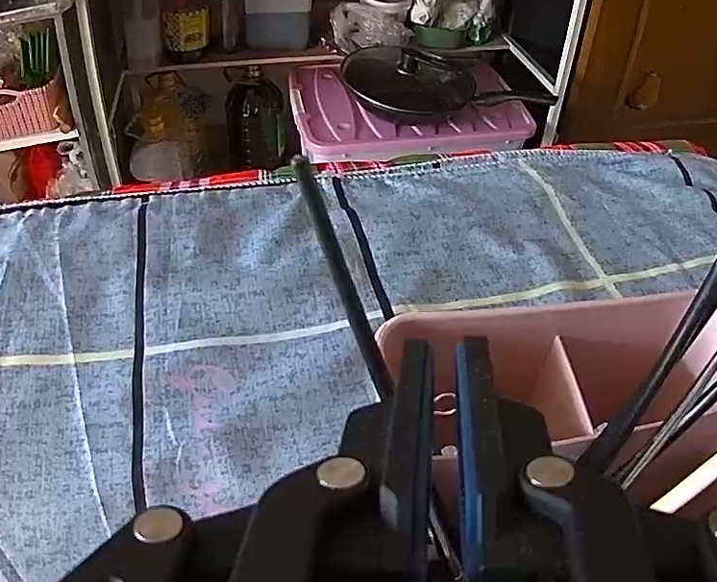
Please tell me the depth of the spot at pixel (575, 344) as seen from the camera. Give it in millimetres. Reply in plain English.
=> The z-distance from the camera to the spot at pixel (575, 344) is 225 mm.
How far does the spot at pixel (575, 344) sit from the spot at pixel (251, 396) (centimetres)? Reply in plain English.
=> The direct distance between the spot at pixel (251, 396) and the spot at pixel (575, 344) works out to 19.1 cm.
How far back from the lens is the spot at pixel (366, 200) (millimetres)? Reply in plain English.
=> The estimated depth of the spot at pixel (366, 200) from the camera is 465 mm.
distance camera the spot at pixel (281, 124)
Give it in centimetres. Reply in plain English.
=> Looking through the camera, the spot at pixel (281, 124) is about 147.3 cm away.
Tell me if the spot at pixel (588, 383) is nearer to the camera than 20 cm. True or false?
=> False.
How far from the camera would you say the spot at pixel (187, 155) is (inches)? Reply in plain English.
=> From the lens, the spot at pixel (187, 155) is about 55.2 in away.
